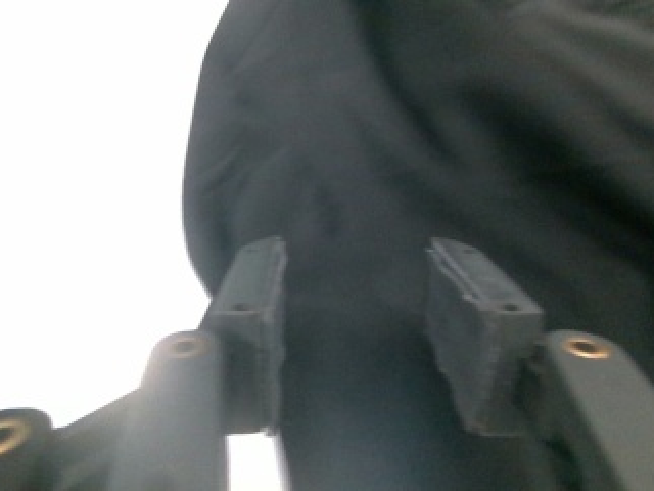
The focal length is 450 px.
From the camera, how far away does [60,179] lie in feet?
0.579

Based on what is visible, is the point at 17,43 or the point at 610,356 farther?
the point at 17,43

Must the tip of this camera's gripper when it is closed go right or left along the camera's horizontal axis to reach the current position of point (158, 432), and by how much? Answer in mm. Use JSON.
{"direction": "left", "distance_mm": 26}

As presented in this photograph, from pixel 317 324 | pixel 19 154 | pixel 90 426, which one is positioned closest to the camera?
pixel 90 426

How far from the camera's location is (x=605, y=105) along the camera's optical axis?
182 mm

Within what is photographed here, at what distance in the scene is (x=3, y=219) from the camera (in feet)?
0.545

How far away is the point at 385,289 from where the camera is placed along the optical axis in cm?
15.6

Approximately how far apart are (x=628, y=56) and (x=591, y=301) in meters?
0.112

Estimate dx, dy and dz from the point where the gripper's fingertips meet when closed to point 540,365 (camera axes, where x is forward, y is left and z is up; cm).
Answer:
(-4.3, -2.7, -1.2)

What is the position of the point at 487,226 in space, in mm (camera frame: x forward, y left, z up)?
(170, -61, 7)

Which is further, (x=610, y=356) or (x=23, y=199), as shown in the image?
(x=23, y=199)

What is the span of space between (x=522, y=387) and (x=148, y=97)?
193 millimetres

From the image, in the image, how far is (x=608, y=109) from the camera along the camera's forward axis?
181 mm

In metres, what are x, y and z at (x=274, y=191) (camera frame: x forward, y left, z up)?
(0.172, 0.020, 0.021)

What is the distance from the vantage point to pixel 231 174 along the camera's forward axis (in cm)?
17.7

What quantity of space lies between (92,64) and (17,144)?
0.177 feet

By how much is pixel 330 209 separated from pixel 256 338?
104mm

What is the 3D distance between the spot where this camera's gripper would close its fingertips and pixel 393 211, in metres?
0.064

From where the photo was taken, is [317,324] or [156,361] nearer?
[156,361]

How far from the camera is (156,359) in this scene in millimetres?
65

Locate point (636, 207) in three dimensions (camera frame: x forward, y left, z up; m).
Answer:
(0.169, -0.117, 0.014)

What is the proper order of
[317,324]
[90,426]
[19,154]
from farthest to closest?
[19,154]
[317,324]
[90,426]

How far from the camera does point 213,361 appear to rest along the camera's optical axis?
0.213ft

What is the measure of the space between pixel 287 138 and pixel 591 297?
131mm

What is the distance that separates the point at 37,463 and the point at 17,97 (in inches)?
7.97

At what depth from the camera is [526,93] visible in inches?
7.20

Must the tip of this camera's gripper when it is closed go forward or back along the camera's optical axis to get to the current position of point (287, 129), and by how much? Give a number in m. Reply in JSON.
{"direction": "forward", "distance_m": 0.069}
